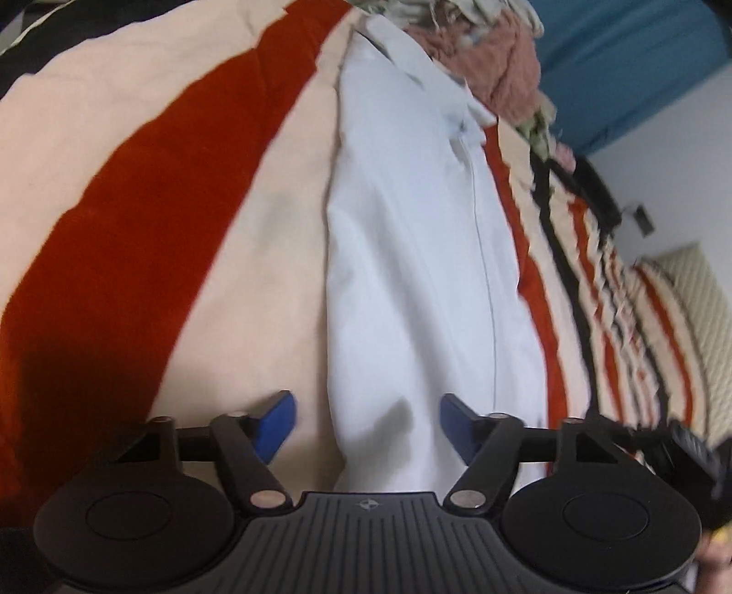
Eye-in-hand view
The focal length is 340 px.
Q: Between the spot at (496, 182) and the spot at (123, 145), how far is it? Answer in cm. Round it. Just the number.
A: 48
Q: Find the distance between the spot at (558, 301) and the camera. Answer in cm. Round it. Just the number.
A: 47
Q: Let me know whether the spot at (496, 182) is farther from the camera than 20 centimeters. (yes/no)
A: Yes
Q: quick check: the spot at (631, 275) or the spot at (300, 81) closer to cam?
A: spot at (300, 81)
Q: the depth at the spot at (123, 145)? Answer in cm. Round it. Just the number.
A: 13
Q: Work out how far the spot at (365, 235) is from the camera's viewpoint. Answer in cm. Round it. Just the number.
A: 21
